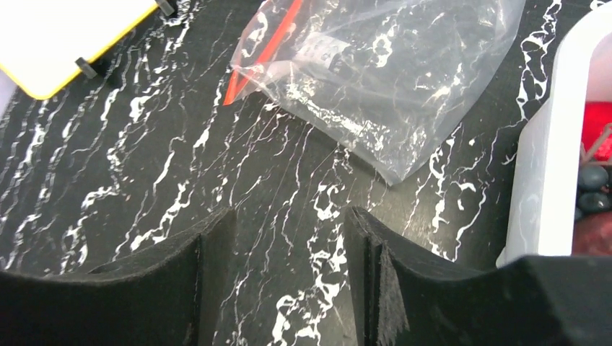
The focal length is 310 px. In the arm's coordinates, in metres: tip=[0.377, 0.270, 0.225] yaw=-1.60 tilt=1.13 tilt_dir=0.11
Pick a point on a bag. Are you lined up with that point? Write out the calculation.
Bag: at (377, 66)
Spot straight below the gripper: (348, 233)
Error right in the image ≈ 0.043 m
Error up in the image ≈ 0.193 m
Image right, in the arm's axes = (cos(yaw), sin(yaw)) = (cos(-1.60), sin(-1.60)) = (-0.029, -1.000)
Image up, in the arm's axes = (-sin(yaw), cos(yaw)) = (1.000, -0.029)
Move = error right * image right + error up * image up = 0.043 * (-0.029, -1.000) + 0.193 * (1.000, -0.029) = (0.192, -0.049) m
Target = tip + move = (0.377, 0.270) + (0.192, -0.049) = (0.569, 0.221) m
Length of the move = sqrt(0.192^2 + (-0.049)^2) = 0.198 m
Lined up (within 0.02 m)? 0.198 >= 0.02, so no
